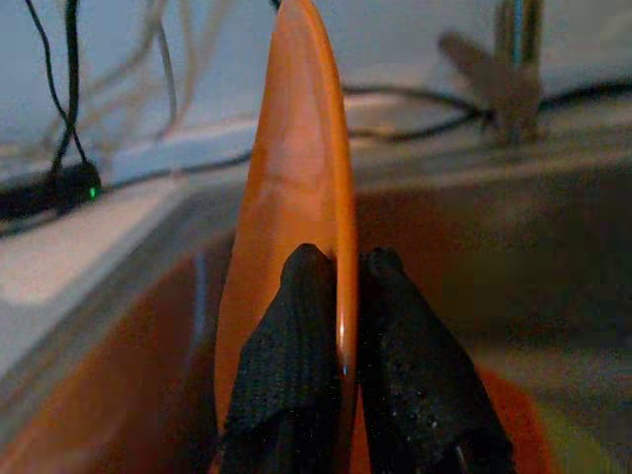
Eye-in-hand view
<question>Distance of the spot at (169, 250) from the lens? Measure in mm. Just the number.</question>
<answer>260</answer>
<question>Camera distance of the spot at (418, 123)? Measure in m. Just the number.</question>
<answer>0.314</answer>
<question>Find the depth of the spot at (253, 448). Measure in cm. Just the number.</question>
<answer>5.4</answer>
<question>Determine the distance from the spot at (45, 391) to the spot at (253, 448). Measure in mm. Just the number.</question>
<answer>167</answer>
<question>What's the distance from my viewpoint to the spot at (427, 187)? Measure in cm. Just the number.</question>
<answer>26.4</answer>
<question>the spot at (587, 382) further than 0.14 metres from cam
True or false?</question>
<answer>true</answer>
